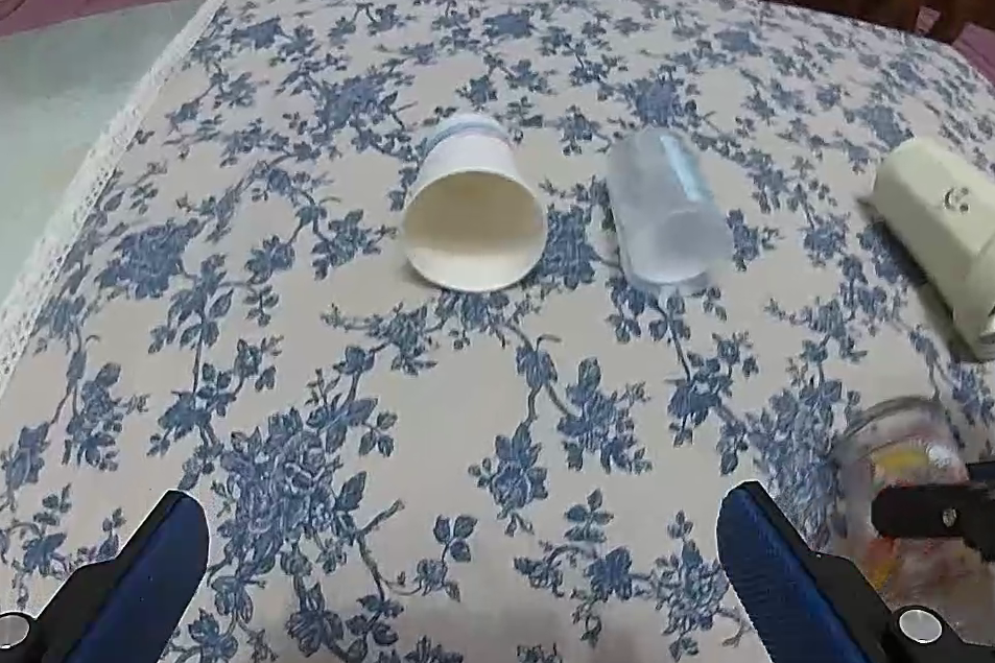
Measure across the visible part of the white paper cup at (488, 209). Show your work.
Real span ≈ 6.6 cm
Endpoints: (414, 185), (546, 229)
Span in pixels = √((546 − 414)² + (229 − 185)²) = 139 px
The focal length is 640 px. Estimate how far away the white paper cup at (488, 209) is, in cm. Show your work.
Distance from the camera = focal length × real span ÷ span in pixels = 640 × 6.6 ÷ 139 = 30.4 cm
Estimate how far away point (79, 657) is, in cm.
6.4
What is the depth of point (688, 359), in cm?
29.8
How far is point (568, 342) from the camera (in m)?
0.30
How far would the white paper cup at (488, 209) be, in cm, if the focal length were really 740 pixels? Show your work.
Distance from the camera = focal length × real span ÷ span in pixels = 740 × 6.6 ÷ 139 = 35.1 cm
